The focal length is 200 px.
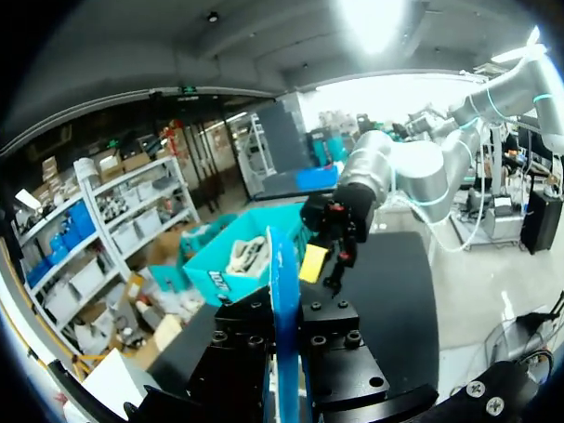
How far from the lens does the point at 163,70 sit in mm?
1913

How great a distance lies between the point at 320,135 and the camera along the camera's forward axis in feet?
5.933

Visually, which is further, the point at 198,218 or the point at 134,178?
the point at 198,218

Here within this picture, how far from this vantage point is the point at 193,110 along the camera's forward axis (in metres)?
3.310

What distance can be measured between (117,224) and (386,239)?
2364mm

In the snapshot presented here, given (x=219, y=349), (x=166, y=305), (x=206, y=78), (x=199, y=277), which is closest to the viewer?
(x=219, y=349)

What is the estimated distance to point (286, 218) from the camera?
2.612ft

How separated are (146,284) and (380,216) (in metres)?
2.826

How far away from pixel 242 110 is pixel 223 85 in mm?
1072

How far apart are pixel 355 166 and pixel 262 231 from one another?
603 mm

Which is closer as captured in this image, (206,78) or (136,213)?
(136,213)

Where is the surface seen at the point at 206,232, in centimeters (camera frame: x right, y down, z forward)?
(-67.7, 19.0, 167.4)

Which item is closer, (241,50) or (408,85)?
(241,50)

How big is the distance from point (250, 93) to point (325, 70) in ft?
6.731

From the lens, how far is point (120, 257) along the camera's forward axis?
1485mm

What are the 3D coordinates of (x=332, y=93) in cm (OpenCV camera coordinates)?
(133.9, -319.9, 450.8)

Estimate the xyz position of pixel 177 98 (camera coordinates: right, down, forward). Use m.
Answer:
(-1.889, -2.061, 2.764)

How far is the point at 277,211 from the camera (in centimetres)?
80.0

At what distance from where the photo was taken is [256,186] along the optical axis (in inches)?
174.52

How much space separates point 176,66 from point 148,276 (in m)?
3.002

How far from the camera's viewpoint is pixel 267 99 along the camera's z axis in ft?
16.755

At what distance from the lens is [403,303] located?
0.376 meters

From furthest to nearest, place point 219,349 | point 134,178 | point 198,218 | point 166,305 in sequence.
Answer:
point 198,218 > point 134,178 > point 166,305 > point 219,349
